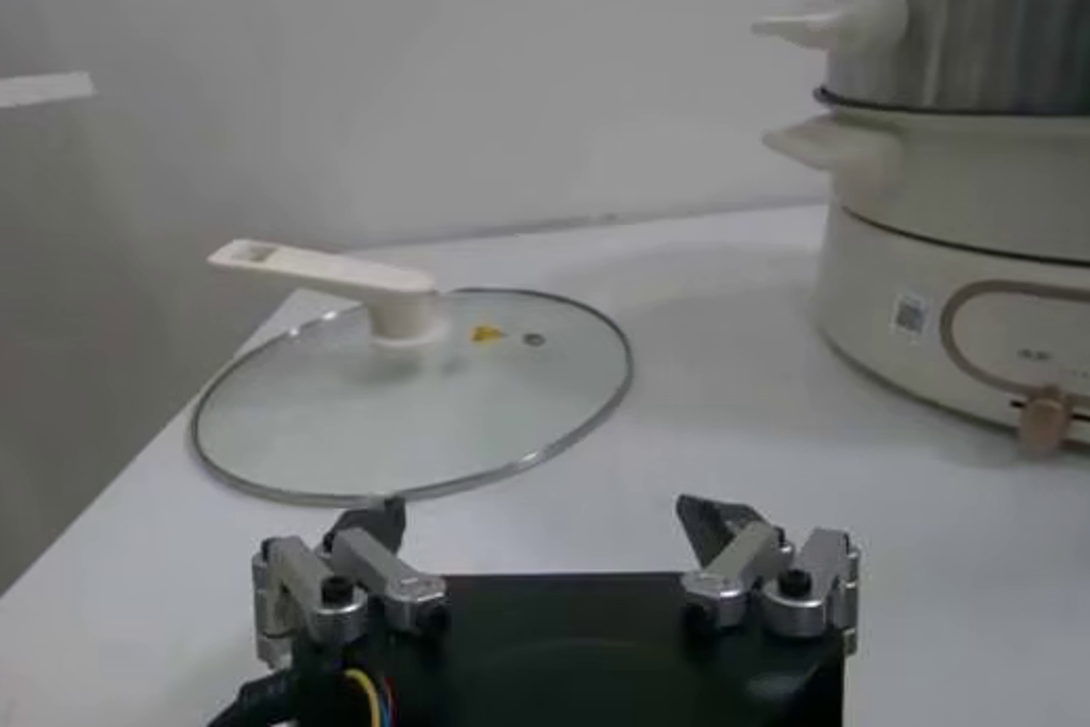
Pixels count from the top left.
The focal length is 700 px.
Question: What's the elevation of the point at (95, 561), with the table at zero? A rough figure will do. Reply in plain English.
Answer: It's 0 mm up.

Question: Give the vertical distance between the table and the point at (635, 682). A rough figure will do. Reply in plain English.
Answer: It's 106 mm up.

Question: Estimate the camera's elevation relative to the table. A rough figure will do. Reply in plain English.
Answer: The camera is at 206 mm.

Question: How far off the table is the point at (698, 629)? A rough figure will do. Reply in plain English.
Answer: Its height is 102 mm.

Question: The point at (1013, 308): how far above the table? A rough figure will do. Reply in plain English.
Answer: It's 74 mm up.

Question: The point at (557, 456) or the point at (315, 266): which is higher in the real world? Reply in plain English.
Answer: It's the point at (315, 266).

